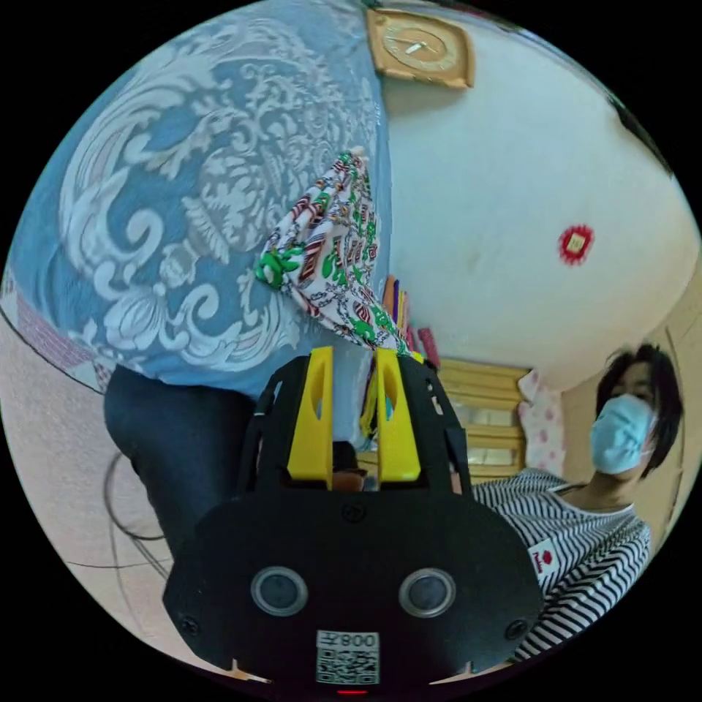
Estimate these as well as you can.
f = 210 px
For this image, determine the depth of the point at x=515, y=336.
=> About 174.3 centimetres from the camera.
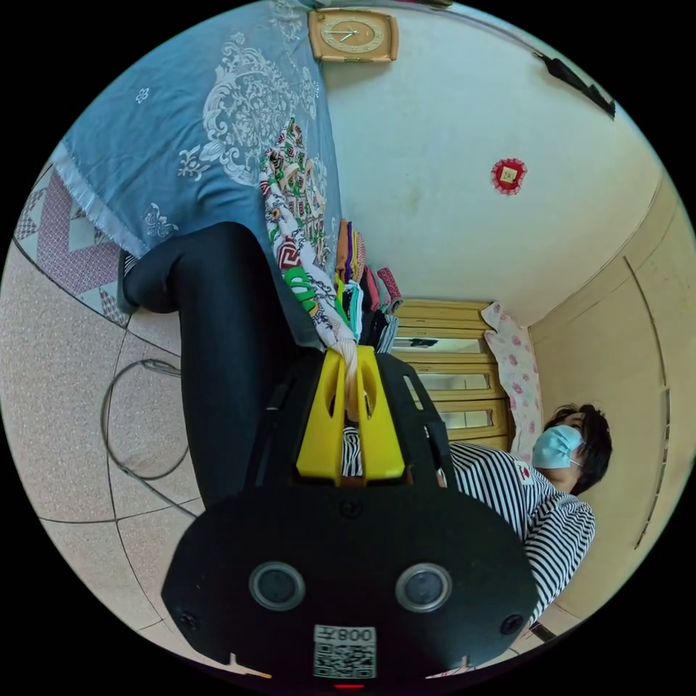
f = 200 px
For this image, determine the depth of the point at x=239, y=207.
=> About 29.7 centimetres from the camera.
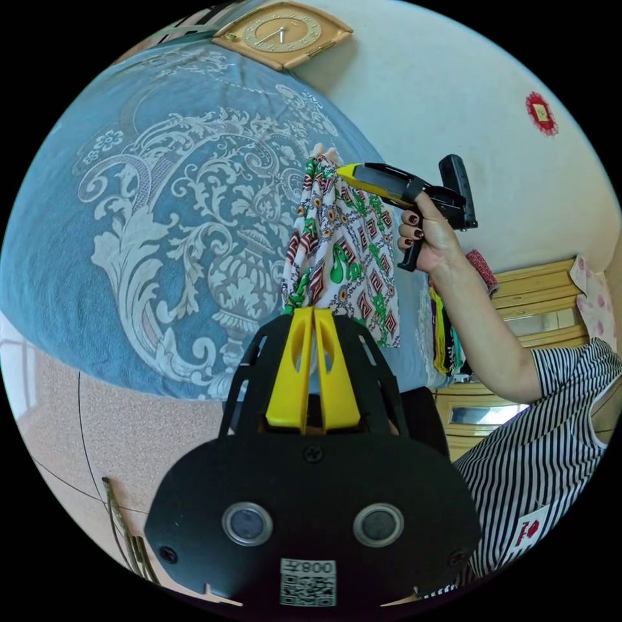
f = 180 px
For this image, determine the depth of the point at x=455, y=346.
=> About 79.8 centimetres from the camera.
